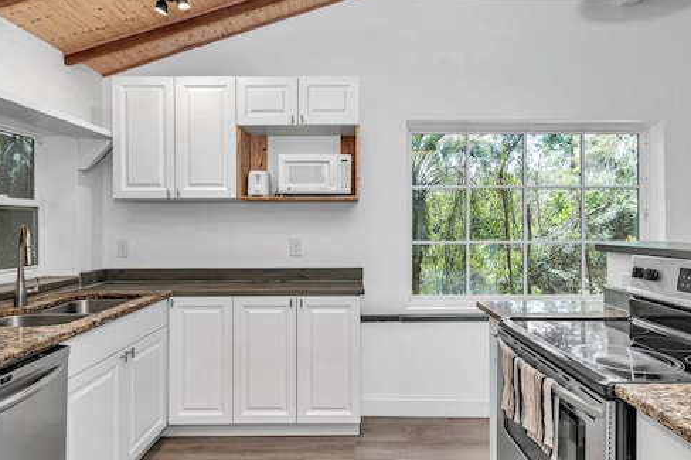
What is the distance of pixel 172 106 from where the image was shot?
9.68ft

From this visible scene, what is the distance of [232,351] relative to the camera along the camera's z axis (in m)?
2.81

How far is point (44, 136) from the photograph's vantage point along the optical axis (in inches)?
118

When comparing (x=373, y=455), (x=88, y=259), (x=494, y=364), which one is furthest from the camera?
(x=88, y=259)

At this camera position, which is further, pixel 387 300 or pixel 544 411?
pixel 387 300

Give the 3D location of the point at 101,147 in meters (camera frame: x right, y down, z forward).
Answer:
(-1.51, -0.51, 3.00)

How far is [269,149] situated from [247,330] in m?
1.21

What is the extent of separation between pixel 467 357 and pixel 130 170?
2466mm

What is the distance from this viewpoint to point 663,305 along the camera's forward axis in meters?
1.66

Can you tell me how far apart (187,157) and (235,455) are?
173 cm

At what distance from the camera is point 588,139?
332 cm

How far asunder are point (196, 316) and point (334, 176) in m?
1.17

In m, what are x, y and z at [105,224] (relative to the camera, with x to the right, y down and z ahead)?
(-1.63, -0.04, 3.31)

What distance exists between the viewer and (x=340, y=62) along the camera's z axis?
322 cm

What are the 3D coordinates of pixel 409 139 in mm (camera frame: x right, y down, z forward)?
(445, -626, 3310)

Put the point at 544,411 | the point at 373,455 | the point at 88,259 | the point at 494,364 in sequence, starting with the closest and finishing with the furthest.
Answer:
the point at 544,411, the point at 494,364, the point at 373,455, the point at 88,259

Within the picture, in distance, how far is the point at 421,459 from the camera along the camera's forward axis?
8.48 ft

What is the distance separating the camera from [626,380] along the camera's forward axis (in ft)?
3.73

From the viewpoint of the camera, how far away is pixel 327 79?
2.90 meters

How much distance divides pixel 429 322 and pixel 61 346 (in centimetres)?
216

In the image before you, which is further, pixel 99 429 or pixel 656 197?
pixel 656 197

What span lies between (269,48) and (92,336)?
2128 mm

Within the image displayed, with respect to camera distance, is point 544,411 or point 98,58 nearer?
point 544,411
